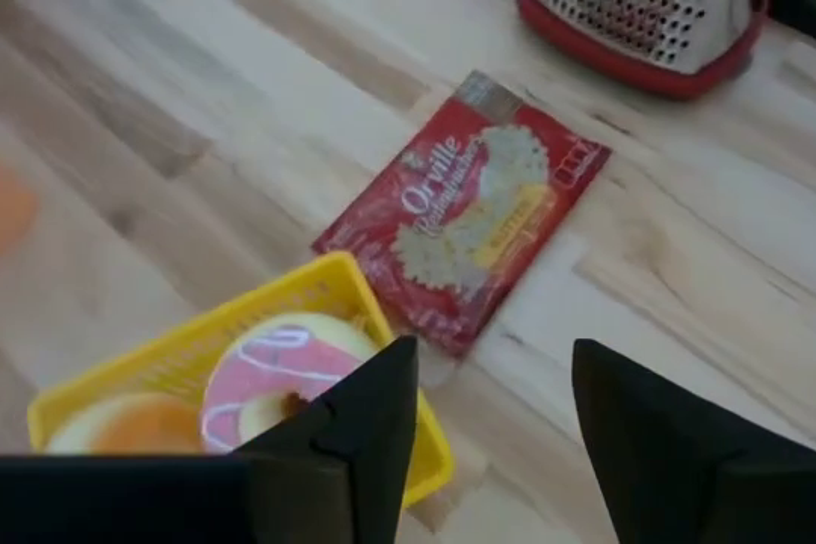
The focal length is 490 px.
- Someone wants to drag the packet @ (445,228) to the grater @ (667,44). Do they drag it right or left in the picture?
- Right.
- Taking the grater @ (667,44) as the starting point, is the packet @ (445,228) up or down in the frame?
- Down.
